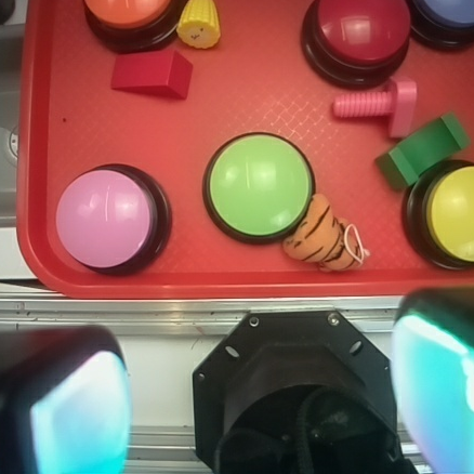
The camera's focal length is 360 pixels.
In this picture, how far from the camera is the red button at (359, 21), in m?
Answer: That's 0.258m.
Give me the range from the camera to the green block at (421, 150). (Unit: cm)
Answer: Approximately 28.0cm.
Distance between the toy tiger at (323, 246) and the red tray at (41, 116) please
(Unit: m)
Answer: Best guess: 0.255m.
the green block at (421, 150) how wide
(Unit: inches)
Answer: Approximately 1.2in.
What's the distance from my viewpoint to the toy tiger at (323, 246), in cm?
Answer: It's about 25.7cm away.
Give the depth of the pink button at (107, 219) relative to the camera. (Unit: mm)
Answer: It's roughly 256mm from the lens.
